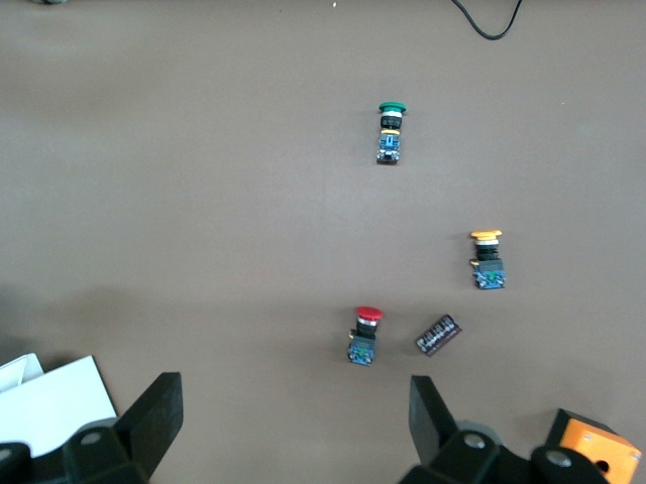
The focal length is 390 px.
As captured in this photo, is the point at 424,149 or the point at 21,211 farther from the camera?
the point at 21,211

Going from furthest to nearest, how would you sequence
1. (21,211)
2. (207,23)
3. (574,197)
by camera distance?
(21,211)
(207,23)
(574,197)

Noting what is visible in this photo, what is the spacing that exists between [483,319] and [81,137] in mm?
675

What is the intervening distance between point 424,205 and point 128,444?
0.504 m

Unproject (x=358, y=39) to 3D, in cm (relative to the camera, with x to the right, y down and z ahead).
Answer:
(4.8, -29.5, 56.2)

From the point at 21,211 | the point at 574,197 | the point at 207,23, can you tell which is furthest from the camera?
the point at 21,211

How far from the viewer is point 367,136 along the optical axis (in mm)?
566

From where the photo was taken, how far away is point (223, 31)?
22.89 inches

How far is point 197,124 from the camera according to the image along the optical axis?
1.940 ft

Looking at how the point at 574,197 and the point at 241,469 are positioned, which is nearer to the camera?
the point at 574,197

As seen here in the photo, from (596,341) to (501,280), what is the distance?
0.546 feet

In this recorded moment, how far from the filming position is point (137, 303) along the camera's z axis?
0.613 m

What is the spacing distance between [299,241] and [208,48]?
0.322 metres

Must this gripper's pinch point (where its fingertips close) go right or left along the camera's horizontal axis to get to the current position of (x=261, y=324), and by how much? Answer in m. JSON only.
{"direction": "left", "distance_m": 0.086}

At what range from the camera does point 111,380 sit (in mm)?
623

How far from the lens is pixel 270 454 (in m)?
0.600

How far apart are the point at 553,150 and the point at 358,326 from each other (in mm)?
367

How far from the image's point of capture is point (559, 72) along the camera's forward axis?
21.05 inches

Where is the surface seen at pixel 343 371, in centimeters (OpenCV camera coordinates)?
(2.7, 19.1, 58.3)

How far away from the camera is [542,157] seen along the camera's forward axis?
542mm

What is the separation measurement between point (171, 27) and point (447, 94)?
42.7cm

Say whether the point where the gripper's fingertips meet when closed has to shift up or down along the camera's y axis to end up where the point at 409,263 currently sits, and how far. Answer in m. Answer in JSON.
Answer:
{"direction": "up", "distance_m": 0.031}

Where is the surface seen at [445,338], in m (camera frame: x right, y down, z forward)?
(0.167, 0.132, 0.542)

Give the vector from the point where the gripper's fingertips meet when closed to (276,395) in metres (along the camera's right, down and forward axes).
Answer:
(-0.065, 0.173, 0.431)

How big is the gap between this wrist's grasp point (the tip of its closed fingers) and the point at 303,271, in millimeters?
420

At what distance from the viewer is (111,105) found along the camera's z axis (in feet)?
1.984

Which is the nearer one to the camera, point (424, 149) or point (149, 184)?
point (424, 149)
